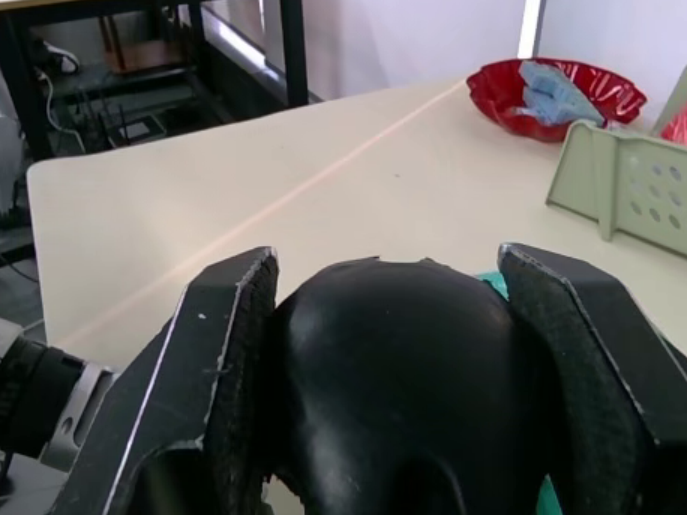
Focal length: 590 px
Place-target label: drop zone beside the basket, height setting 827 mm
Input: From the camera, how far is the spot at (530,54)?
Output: Maybe 40.9 inches.
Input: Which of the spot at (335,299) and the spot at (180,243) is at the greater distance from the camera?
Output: That would be the spot at (180,243).
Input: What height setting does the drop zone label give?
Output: The label gives a height setting of 827 mm.
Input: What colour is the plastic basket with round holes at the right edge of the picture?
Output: Pale green
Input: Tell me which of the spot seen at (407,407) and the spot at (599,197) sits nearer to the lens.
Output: Should be the spot seen at (407,407).
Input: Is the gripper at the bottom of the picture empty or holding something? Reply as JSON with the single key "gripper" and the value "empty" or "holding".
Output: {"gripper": "holding"}
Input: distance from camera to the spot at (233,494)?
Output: I'd estimate 2.6 inches.
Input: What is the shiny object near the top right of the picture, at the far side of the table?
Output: It is a red bowl with a wavy rim.
